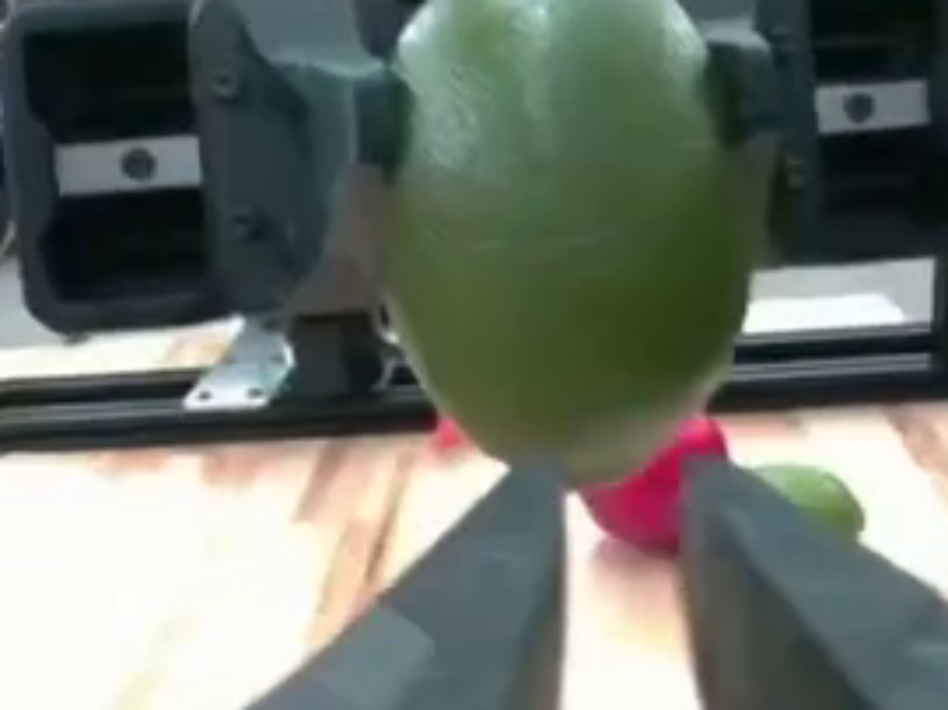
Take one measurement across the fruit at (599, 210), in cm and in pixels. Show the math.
Real size ~ 4.8 cm
Edges: (390, 196), (763, 221)
Apparent size = sqrt((763 - 390)**2 + (221 - 196)**2) = 374 px
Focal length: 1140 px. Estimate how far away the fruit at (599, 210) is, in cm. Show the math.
Depth = focal length * real size / apparent size = 1140 * 4.8 / 374 = 14.6 cm
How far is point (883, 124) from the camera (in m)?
0.226
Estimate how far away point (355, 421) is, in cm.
64.5
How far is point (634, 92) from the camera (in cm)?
13.8
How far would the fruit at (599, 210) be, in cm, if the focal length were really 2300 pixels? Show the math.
Depth = focal length * real size / apparent size = 2300 * 4.8 / 374 = 29.5 cm
